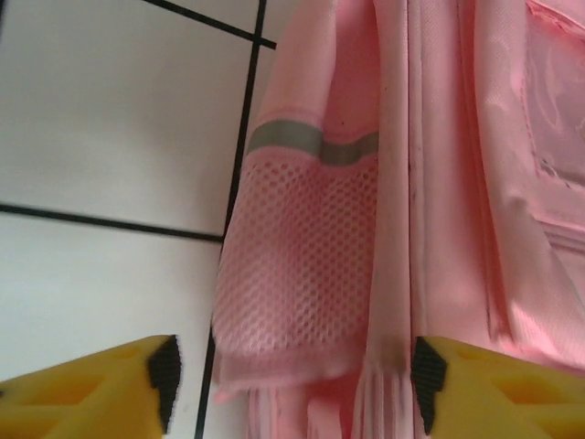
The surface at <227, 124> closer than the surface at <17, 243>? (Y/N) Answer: N
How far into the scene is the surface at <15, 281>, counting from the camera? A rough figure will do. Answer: Approximately 5 in.
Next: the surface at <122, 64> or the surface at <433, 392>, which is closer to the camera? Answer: The surface at <433, 392> is closer.
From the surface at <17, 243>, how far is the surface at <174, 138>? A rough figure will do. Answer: approx 3 in
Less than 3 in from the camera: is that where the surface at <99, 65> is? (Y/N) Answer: N
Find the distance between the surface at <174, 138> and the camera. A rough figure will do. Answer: 6 in from the camera.
